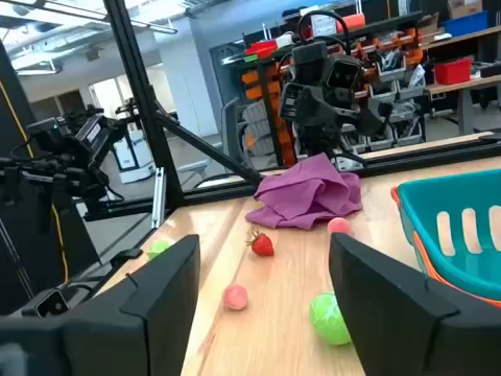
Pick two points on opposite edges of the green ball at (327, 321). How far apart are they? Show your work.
True span ≈ 4.5 cm
Opposite edges: (317, 296), (336, 344)
Span in pixels = √((336 - 317)² + (344 - 296)²) = 52 px
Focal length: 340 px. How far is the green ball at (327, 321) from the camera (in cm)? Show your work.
Distance from the camera = focal length × true span / span in pixels = 340 × 4.5 / 52 = 29.4 cm
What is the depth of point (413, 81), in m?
2.038
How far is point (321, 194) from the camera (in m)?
0.570
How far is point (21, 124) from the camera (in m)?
2.501
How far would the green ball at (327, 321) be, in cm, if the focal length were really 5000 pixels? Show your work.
Distance from the camera = focal length × true span / span in pixels = 5000 × 4.5 / 52 = 432.7 cm
